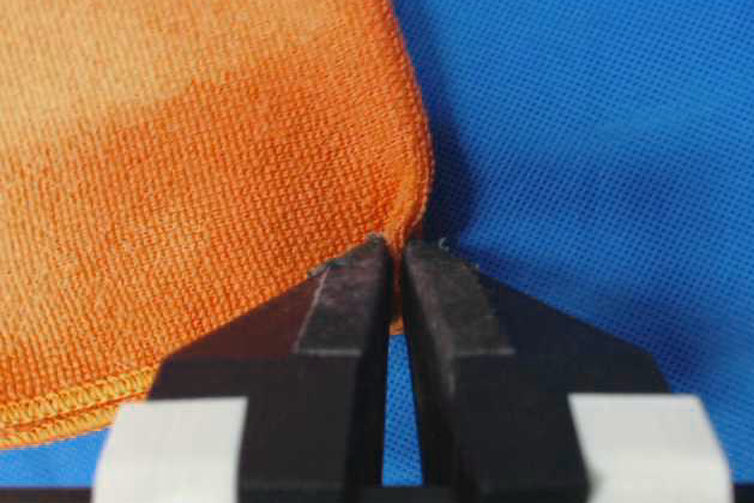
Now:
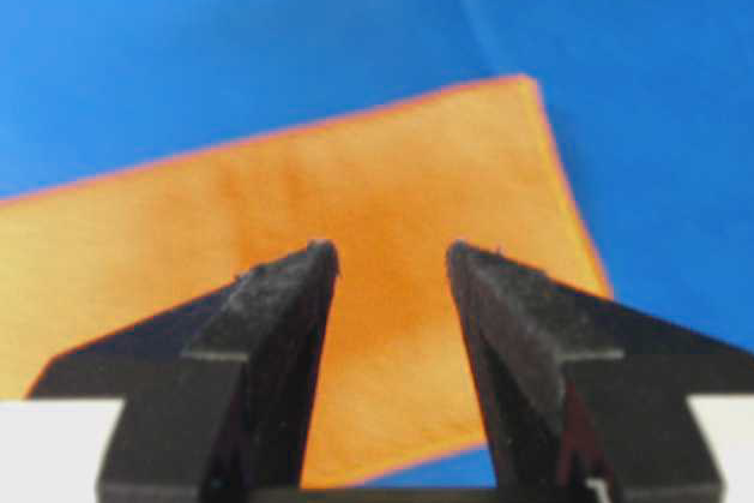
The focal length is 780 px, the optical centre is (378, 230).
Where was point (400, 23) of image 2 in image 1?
out of view
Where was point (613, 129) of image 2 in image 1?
out of view
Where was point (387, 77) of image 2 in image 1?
out of view
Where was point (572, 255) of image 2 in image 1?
out of view
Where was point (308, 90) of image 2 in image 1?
out of view
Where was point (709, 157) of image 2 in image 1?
out of view
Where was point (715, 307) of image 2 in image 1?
out of view
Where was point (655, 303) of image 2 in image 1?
out of view
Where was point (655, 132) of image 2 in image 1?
out of view
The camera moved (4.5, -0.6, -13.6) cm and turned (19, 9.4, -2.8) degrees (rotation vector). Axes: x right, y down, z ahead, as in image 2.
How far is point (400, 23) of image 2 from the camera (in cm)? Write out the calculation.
Match in image 1: out of view, so can't triangulate
Estimated depth ≈ 35.9 cm
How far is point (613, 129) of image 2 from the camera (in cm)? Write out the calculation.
Match in image 1: out of view, so can't triangulate
Estimated depth ≈ 34.2 cm
